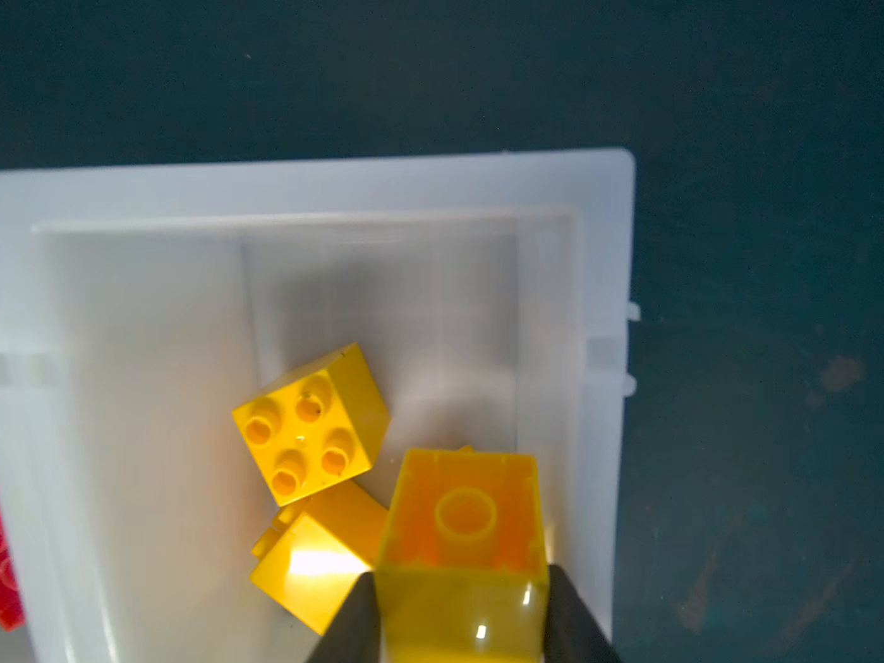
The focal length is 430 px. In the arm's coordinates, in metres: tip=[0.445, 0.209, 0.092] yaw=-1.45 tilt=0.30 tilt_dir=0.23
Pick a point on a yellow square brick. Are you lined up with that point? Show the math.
Yellow square brick: at (316, 548)
Spot straight below the gripper: (444, 598)
Offset right in the picture ≈ -0.043 m
Offset up in the picture ≈ -0.014 m (measured in the arm's xy plane; from this camera angle, the point appears above the landing spot)
Picture right, in the arm's axes = (cos(yaw), sin(yaw)) = (cos(-1.45), sin(-1.45)) = (0.121, -0.993)
Picture up, in the arm's axes = (-sin(yaw), cos(yaw)) = (0.993, 0.121)
Move = offset right × picture right + offset up × picture up = -0.043 × (0.121, -0.993) + (-0.014) × (0.993, 0.121) = (-0.019, 0.041) m
Target = tip + move = (0.445, 0.209) + (-0.019, 0.041) = (0.426, 0.250) m
Length of the move = √((-0.019)² + 0.041²) = 0.045 m
Lined up (within 0.02 m)? 0.045 ≥ 0.02, so no
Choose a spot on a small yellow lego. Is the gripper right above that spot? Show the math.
Small yellow lego: at (464, 577)
Spot straight below the gripper: (444, 598)
Offset right in the picture ≈ 0.004 m
Offset up in the picture ≈ 0.014 m
Picture right, in the arm's axes = (cos(yaw), sin(yaw)) = (cos(-1.45), sin(-1.45)) = (0.121, -0.993)
Picture up, in the arm's axes = (-sin(yaw), cos(yaw)) = (0.993, 0.121)
Move = offset right × picture right + offset up × picture up = 0.004 × (0.121, -0.993) + 0.014 × (0.993, 0.121) = (0.014, -0.002) m
Target = tip + move = (0.445, 0.209) + (0.014, -0.002) = (0.459, 0.207) m
Length of the move = √(0.014² + (-0.002)²) = 0.014 m
Lined up (within 0.02 m)? 0.014 < 0.02, so yes
